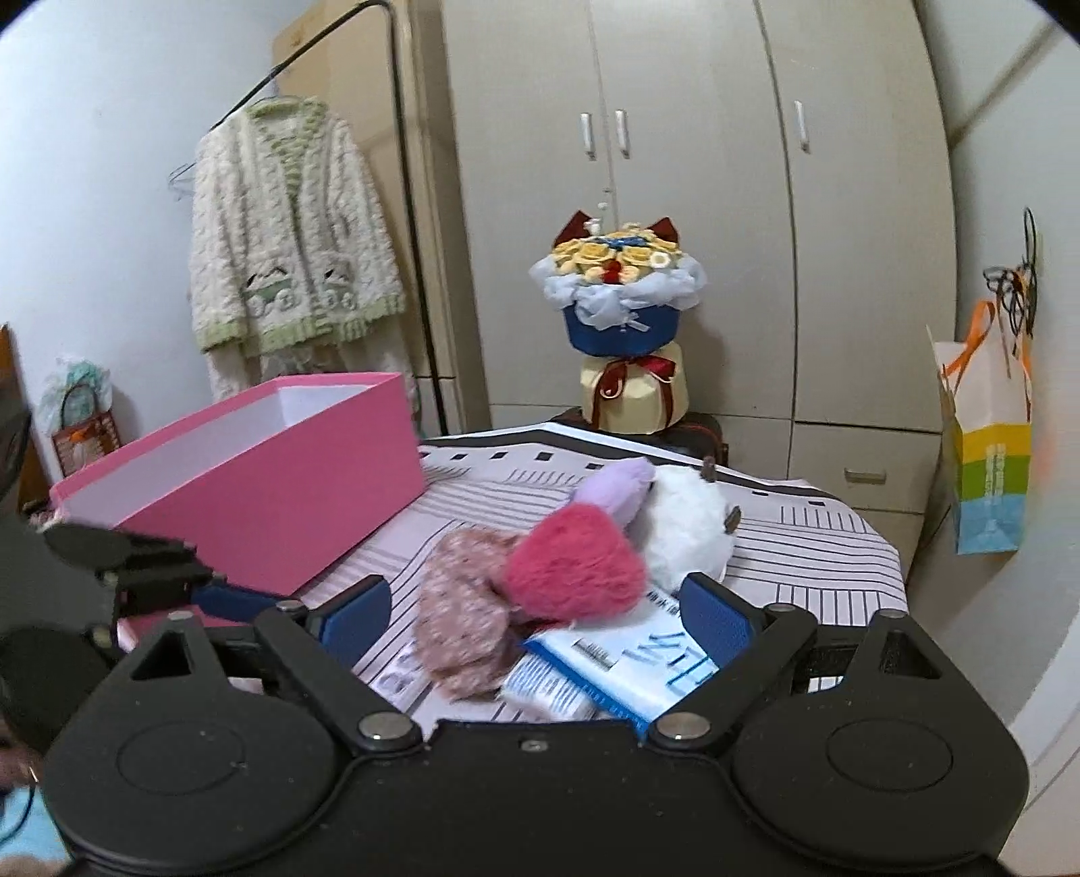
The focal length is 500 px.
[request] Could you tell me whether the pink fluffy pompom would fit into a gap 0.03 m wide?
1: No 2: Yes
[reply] 1
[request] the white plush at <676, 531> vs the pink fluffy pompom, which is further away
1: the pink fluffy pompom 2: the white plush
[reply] 2
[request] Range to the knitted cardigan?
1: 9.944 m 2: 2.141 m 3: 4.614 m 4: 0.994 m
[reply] 4
